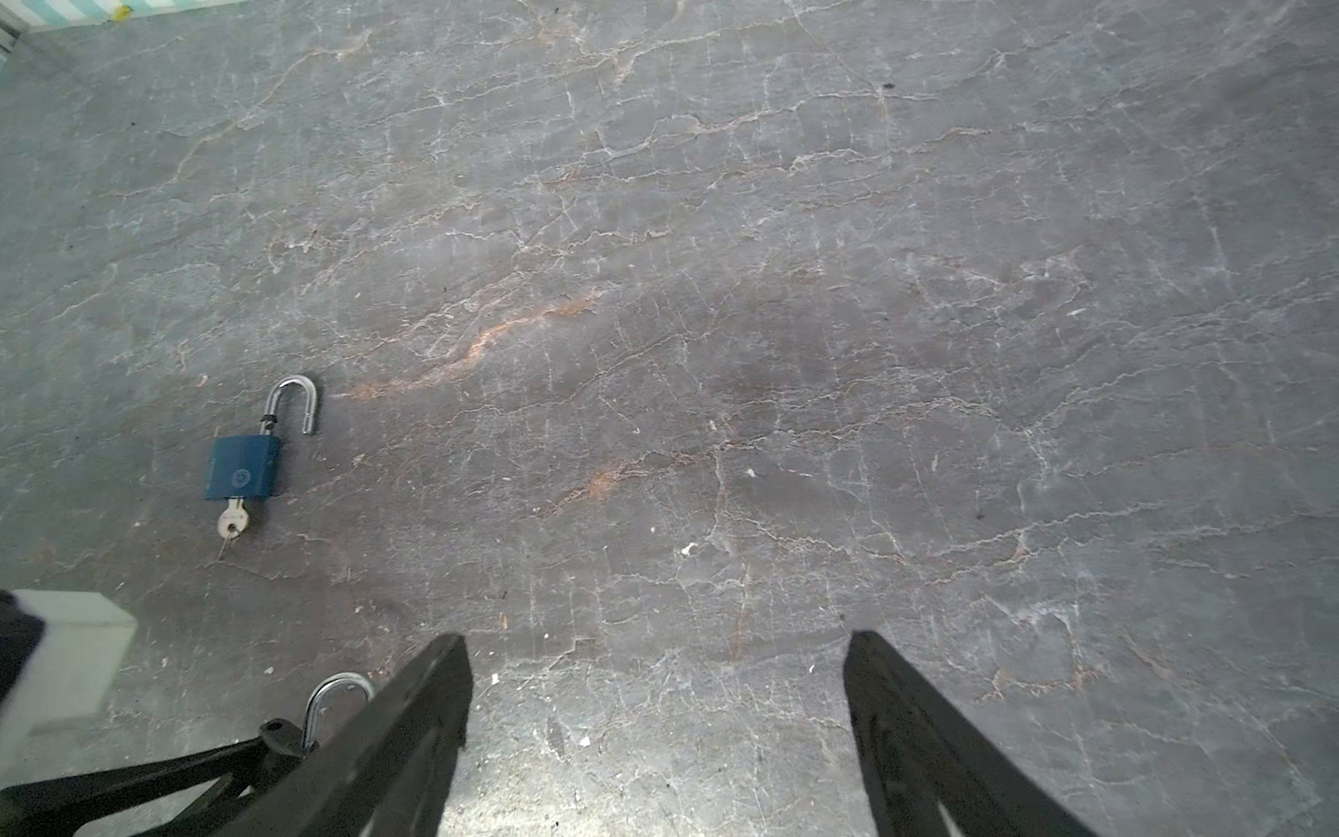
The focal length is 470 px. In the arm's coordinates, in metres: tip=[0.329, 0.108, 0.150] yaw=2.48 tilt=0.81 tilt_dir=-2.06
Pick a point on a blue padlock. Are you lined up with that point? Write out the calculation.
Blue padlock: at (244, 463)
Going straight down, the gripper lands at: (706, 611)
Offset right in the image ≈ -0.269 m
Offset up in the image ≈ 0.077 m
Image right, in the arm's axes = (cos(yaw), sin(yaw)) = (cos(2.48), sin(2.48)) = (-0.789, 0.614)
Image up, in the arm's axes = (-sin(yaw), cos(yaw)) = (-0.614, -0.789)
Move = offset right × image right + offset up × image up = -0.269 × (-0.789, 0.614) + 0.077 × (-0.614, -0.789) = (0.165, -0.226) m
Target = tip + move = (0.329, 0.108) + (0.165, -0.226) = (0.494, -0.118) m
Length of the move = √(0.165² + (-0.226)²) = 0.280 m
Lined up (within 0.02 m)? 0.280 ≥ 0.02, so no
